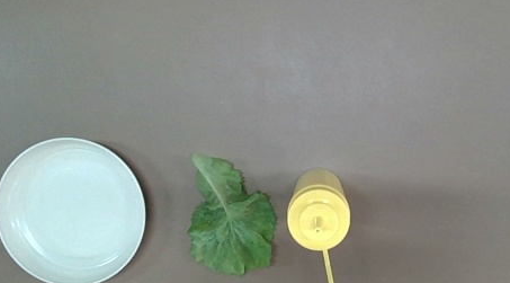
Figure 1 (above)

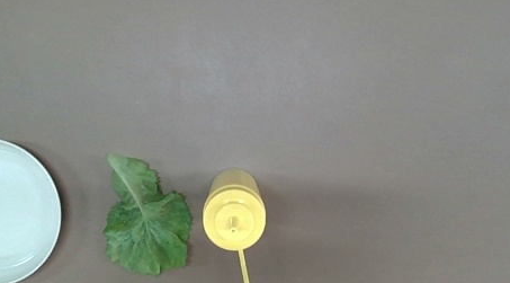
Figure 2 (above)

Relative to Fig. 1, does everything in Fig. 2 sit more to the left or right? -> left
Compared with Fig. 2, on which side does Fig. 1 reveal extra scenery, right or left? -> left
